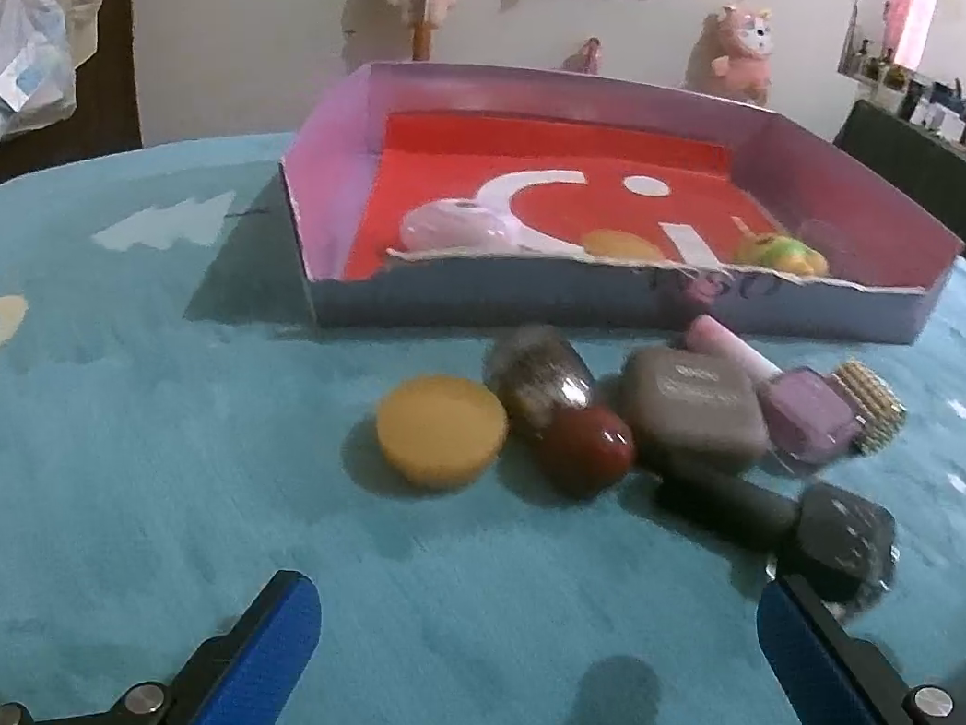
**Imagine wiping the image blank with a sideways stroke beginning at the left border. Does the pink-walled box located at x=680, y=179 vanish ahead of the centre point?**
no

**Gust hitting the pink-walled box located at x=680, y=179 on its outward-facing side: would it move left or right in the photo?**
left

